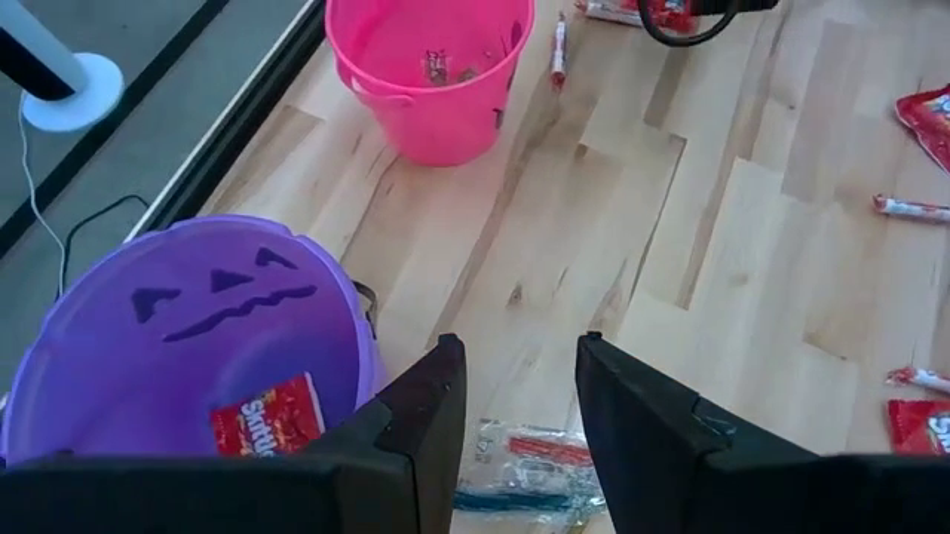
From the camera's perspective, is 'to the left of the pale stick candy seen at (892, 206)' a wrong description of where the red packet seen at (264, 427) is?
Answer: No
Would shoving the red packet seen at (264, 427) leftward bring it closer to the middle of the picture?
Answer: No
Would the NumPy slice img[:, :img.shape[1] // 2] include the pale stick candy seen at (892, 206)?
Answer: No
